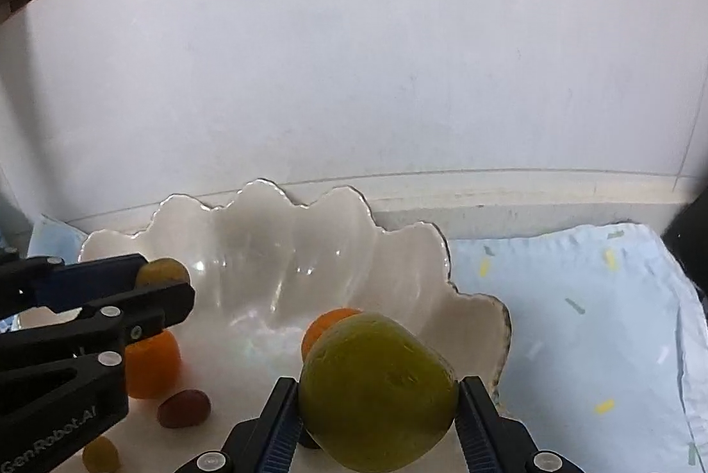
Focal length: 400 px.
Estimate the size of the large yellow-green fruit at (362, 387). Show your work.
Actual size ≈ 4.4 cm
Edges: (312, 347), (433, 445)
Size in the image = √((433 − 312)² + (445 − 347)²) = 156 px
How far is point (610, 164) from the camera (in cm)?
26.5
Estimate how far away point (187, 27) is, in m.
0.18
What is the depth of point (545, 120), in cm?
24.0
